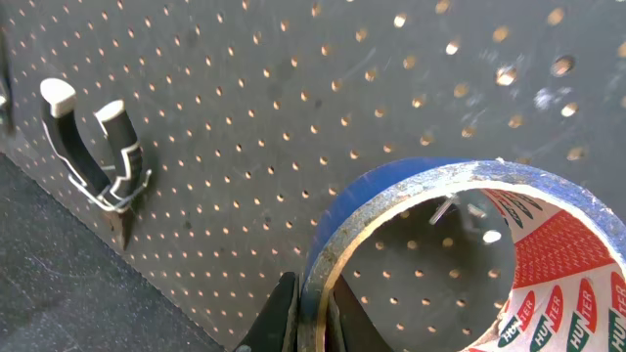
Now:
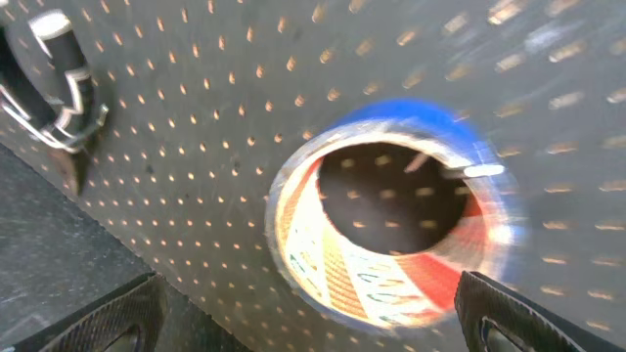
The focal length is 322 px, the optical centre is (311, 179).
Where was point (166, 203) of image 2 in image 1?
[203, 256]
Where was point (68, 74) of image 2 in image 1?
[123, 150]
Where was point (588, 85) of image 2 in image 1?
[600, 137]
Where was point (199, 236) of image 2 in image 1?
[233, 286]
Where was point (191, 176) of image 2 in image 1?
[225, 230]
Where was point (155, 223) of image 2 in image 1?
[192, 274]
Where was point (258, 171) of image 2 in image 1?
[288, 225]
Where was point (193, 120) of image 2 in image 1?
[227, 180]
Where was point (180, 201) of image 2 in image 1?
[216, 254]
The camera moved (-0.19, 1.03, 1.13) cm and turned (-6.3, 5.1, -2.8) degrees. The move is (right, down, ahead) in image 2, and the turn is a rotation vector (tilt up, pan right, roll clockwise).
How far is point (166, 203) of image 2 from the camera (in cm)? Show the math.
Same point in image 1: (203, 256)
Lens distortion: small
Corrected for the turn = (203, 256) rotated by (6.3, -5.1, 2.8) degrees = (170, 215)
Shift in y = 215 − 203 = 12 px
Pixels from centre = 215 − 179 = 36 px
Depth = (focal length × move down − pixels from centre × move ahead) / shift = (322 × 1.03 − 36 × 1.13) / 12 = (331.66 − 40.68) / 12 = 290.98 / 12 = 24.2 cm
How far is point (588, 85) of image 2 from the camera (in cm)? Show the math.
Same point in image 1: (600, 137)
Lens distortion: small
Corrected for the turn = (600, 137) rotated by (6.3, -5.1, 2.8) degrees = (559, 118)
Shift in y = 118 − 85 = 33 px
Pixels from centre = 118 − 179 = -61 px
Depth = (focal length × move down − pixels from centre × move ahead) / shift = (322 × 1.03 − (-61) × 1.13) / 33 = (331.66 − (-68.93)) / 33 = 400.59 / 33 = 12.1 cm
